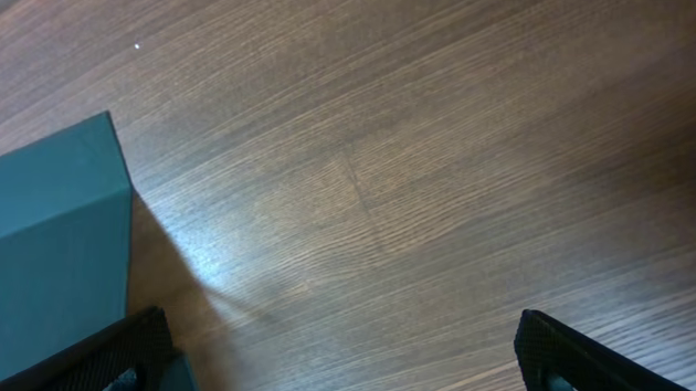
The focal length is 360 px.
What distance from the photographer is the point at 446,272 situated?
30.3cm

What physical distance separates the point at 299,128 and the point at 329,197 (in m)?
0.066

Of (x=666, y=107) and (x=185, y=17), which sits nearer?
(x=666, y=107)

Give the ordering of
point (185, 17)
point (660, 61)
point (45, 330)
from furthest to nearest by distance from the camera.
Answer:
point (45, 330), point (185, 17), point (660, 61)

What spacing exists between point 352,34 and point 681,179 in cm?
28.4

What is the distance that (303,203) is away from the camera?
31.7 cm

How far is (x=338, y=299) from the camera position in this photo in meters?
0.317

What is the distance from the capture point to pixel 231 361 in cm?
33.2

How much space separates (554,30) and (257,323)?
353mm

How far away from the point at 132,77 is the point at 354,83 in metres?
0.213

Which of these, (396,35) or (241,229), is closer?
(396,35)

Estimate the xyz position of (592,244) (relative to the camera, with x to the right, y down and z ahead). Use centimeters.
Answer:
(19.6, 3.9, 28.7)

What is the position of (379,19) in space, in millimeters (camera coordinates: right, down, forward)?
(27, -149, 303)

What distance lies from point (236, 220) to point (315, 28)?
7.25 inches

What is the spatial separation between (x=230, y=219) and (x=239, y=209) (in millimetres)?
13

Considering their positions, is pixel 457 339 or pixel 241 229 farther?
pixel 241 229

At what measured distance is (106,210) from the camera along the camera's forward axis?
34.3 cm

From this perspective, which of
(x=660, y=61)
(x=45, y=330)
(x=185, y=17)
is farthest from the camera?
(x=45, y=330)

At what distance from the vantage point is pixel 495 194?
11.64 inches

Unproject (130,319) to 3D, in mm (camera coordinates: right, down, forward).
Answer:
(-50, 28, 81)

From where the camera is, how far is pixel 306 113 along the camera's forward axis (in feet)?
1.030

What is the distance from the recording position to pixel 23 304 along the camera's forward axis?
14.08 inches

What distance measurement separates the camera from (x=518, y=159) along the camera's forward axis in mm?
292
